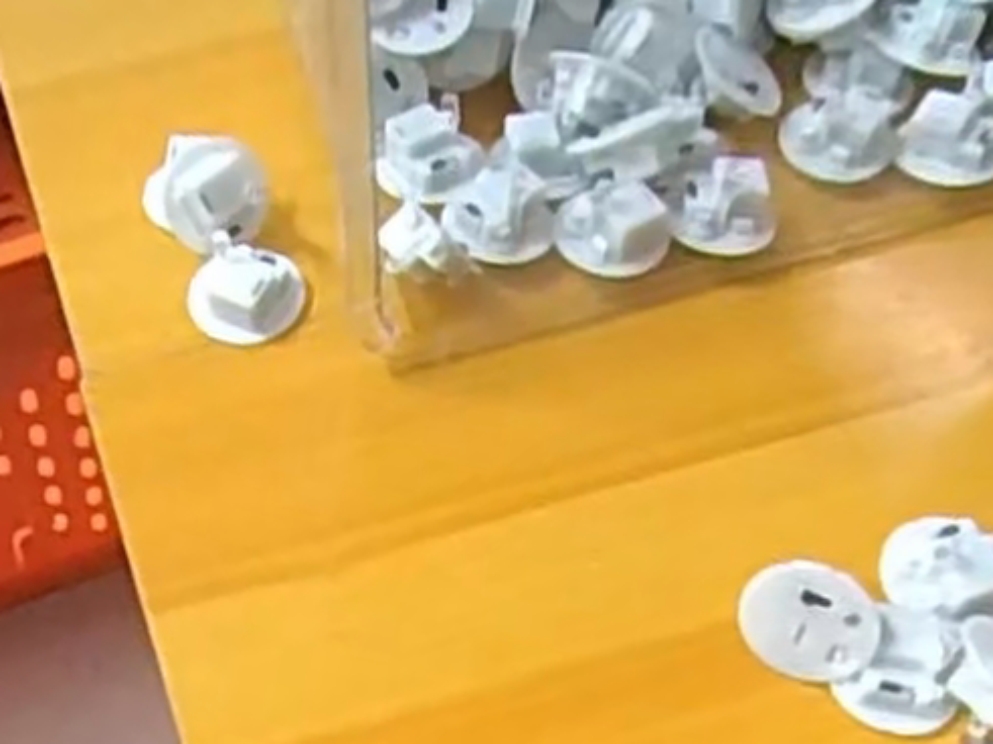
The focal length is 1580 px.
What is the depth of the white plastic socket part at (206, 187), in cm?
46.2
